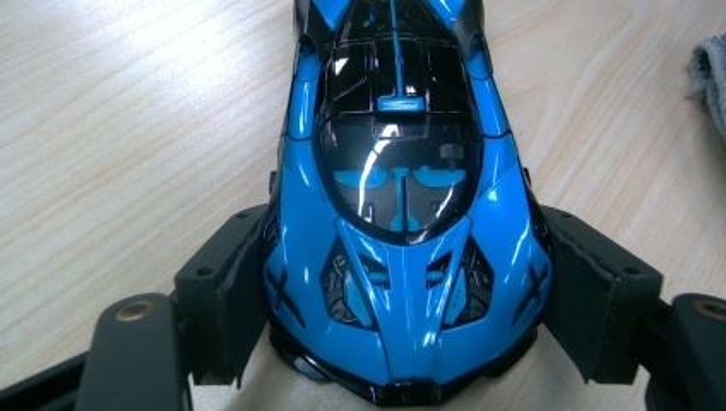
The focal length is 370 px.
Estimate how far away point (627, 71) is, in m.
0.151
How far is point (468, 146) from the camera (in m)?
0.085
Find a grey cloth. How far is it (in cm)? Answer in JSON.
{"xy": [704, 86], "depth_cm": 14.1}
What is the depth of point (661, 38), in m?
0.162
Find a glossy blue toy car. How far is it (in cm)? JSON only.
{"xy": [406, 235], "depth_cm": 7.8}
